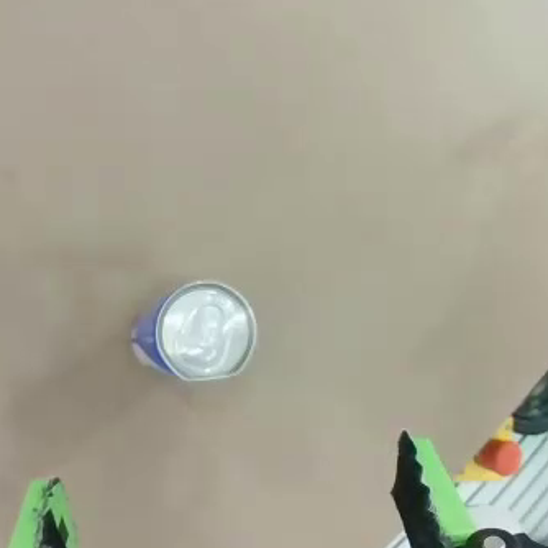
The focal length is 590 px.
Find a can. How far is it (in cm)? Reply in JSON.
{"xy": [197, 337], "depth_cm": 31.9}
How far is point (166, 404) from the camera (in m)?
0.442
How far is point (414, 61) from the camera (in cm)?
54.4
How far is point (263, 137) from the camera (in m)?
0.486
